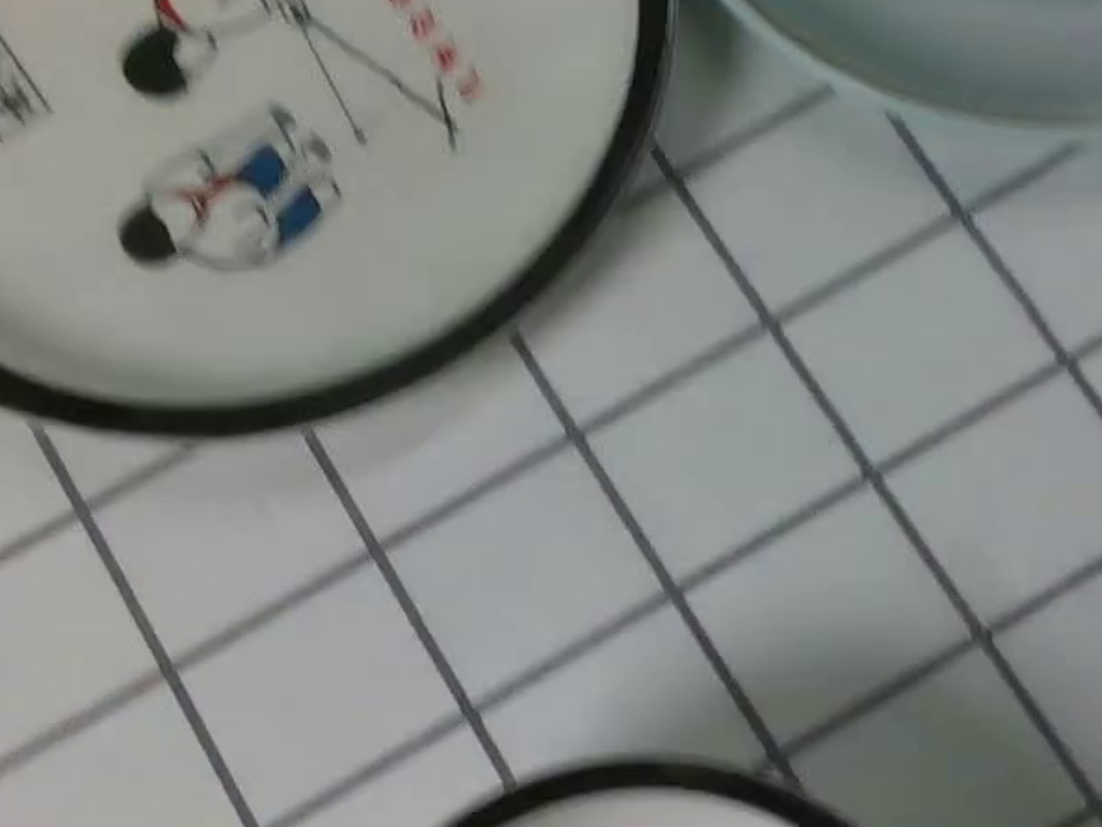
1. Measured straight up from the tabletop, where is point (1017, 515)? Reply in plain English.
It's 0 mm up.
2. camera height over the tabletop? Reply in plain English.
It's 343 mm up.
